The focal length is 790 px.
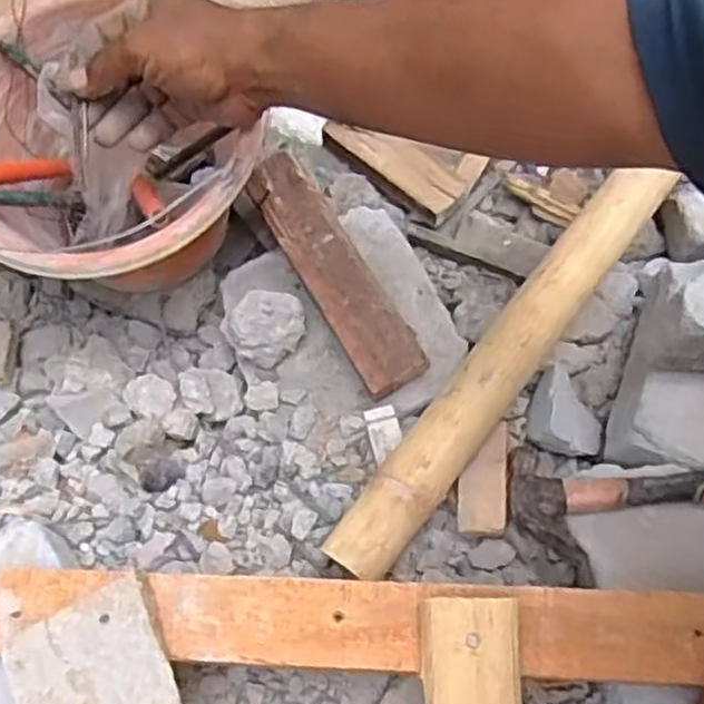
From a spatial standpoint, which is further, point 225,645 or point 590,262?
point 590,262

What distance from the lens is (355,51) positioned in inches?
17.95

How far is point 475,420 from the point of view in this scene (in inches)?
23.91

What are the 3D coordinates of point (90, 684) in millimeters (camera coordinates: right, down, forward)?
(-164, 209, 490)

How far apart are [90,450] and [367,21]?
443 millimetres

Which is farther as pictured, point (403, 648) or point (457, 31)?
point (403, 648)

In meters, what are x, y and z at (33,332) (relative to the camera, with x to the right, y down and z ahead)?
(-0.308, -0.018, 0.773)

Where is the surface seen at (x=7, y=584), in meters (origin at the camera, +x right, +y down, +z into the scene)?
(-0.235, 0.159, 0.537)

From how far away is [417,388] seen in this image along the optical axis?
697 mm

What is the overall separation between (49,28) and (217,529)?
17.25 inches

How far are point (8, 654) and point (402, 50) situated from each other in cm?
43.7

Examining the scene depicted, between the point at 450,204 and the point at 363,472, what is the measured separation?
0.278 m

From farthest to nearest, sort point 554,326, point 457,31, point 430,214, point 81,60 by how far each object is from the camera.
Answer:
point 430,214 > point 554,326 > point 81,60 > point 457,31

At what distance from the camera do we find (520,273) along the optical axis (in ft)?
2.548

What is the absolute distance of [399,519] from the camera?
582 mm

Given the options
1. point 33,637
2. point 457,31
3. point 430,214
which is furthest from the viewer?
point 430,214

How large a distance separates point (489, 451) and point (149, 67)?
0.370 meters

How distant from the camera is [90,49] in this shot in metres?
0.559

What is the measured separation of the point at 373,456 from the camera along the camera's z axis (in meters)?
0.678

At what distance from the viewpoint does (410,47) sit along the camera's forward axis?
1.410ft

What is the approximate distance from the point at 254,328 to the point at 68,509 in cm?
22.4

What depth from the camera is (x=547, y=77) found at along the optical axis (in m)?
0.393

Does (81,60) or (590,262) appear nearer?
(81,60)
